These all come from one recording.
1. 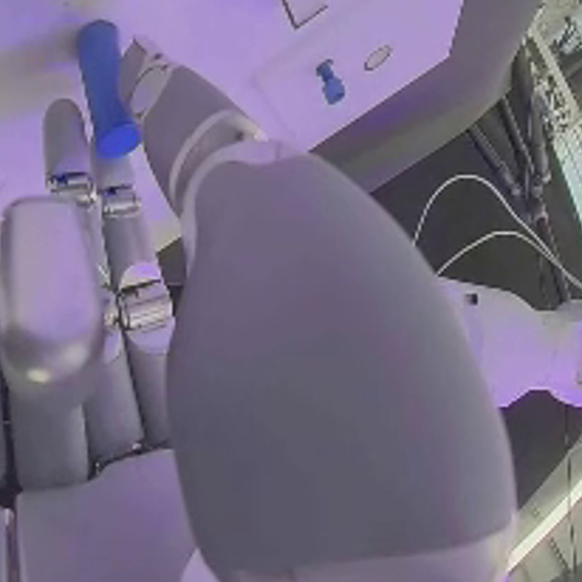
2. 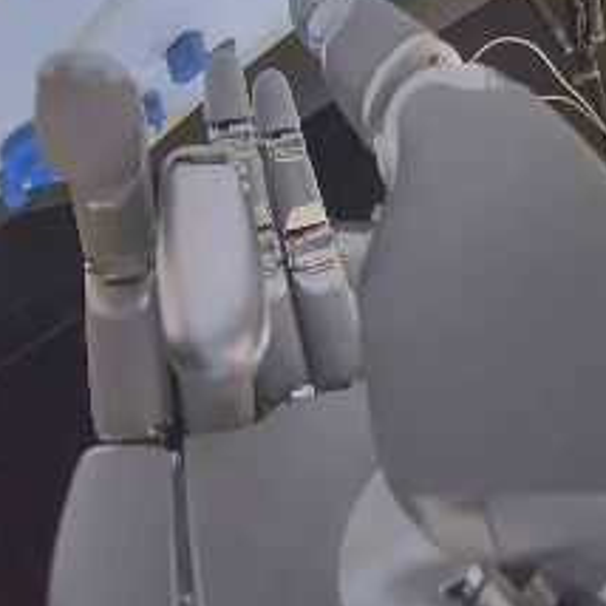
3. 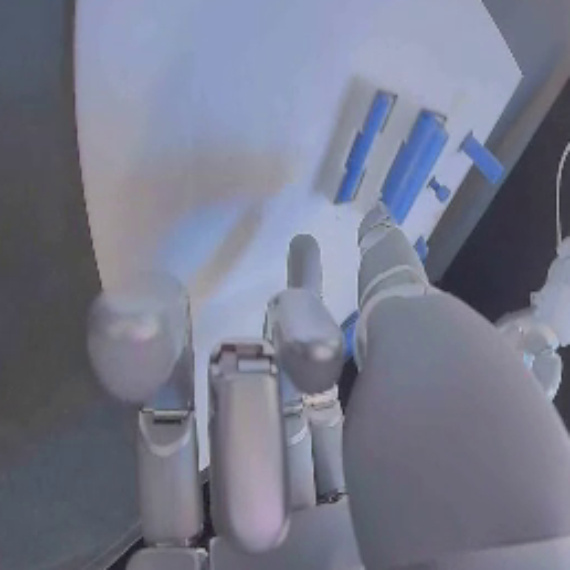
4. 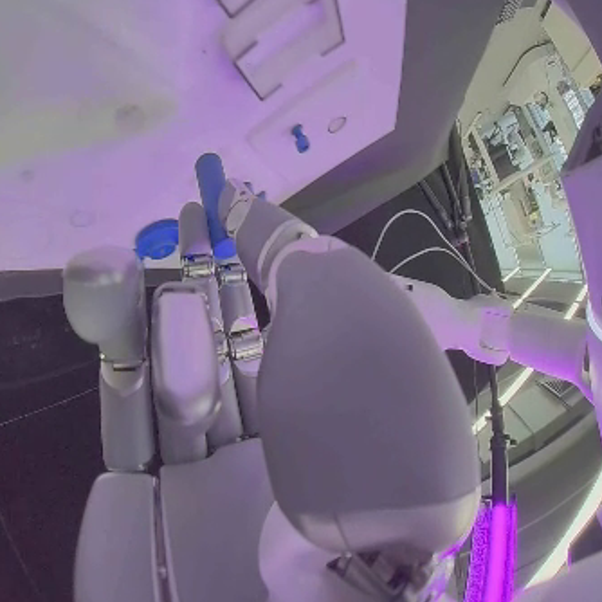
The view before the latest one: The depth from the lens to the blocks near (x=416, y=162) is 0.16 m.
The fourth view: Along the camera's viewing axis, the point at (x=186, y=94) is 0.13 m out.
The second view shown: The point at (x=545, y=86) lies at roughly 0.55 m from the camera.
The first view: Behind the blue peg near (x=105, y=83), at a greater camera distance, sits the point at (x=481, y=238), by 0.63 m.
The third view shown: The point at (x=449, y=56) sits 0.15 m from the camera.
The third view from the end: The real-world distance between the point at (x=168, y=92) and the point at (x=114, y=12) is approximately 0.11 m.
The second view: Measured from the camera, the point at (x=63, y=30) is 0.14 m away.
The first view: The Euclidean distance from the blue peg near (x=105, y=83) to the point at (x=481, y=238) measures 0.77 m.
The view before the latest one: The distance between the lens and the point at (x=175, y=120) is 0.09 m.
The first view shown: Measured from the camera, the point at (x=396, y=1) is 0.20 m away.
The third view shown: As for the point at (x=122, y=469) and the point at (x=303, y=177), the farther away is the point at (x=122, y=469).
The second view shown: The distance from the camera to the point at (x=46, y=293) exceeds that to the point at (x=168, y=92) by 0.50 m.
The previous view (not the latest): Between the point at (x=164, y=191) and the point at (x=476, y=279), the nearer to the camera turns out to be the point at (x=164, y=191).
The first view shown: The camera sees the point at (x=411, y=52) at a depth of 0.28 m.
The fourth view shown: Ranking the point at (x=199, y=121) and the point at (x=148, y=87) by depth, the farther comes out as the point at (x=199, y=121).
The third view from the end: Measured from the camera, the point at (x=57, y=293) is 0.78 m away.
